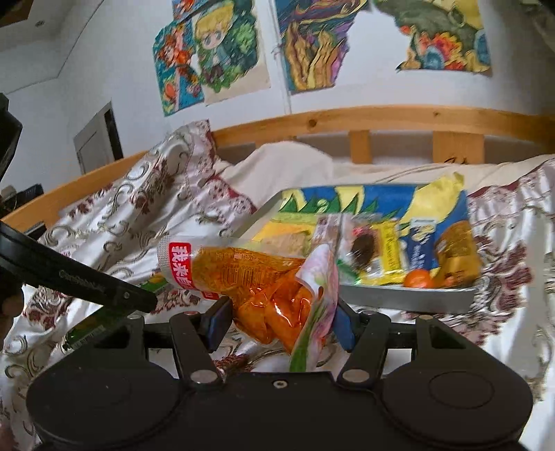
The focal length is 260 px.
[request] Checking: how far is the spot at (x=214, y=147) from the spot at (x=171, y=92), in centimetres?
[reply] 37.0 cm
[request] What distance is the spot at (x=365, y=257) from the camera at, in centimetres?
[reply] 28.8 cm
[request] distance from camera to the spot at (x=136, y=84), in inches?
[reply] 34.7 in
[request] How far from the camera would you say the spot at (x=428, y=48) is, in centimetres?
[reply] 39.1 cm
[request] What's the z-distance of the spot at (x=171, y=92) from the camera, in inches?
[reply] 31.7 in
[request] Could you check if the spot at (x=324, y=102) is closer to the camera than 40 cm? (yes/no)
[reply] no
